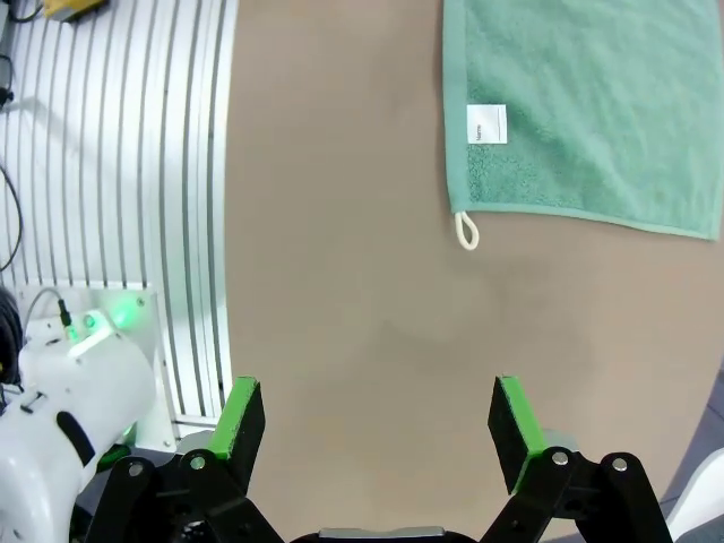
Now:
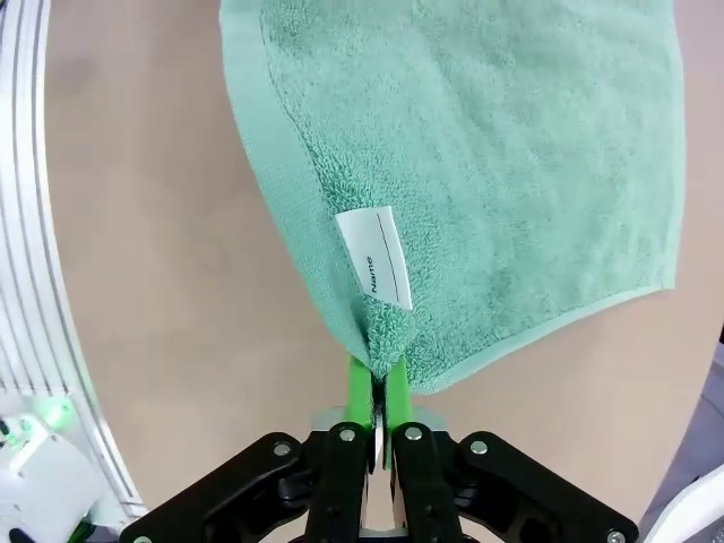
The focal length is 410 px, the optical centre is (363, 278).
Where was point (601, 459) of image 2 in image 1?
[649, 384]
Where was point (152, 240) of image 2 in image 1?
[323, 102]
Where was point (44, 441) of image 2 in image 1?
[107, 337]
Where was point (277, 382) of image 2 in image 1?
[405, 241]
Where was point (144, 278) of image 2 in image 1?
[308, 133]
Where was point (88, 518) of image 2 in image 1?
[131, 436]
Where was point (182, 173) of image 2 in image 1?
[359, 56]
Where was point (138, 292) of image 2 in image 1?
[299, 144]
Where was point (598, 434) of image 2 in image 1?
[649, 354]
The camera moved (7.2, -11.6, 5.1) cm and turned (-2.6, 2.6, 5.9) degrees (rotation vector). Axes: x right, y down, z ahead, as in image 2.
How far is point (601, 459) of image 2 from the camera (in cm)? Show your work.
Match in image 1: (649, 384)
Lens distortion: too large to triangulate
Depth ≈ 34.2 cm
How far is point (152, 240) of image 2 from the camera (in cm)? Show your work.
Match in image 1: (323, 102)
Lens distortion: too large to triangulate
Depth ≈ 22.6 cm
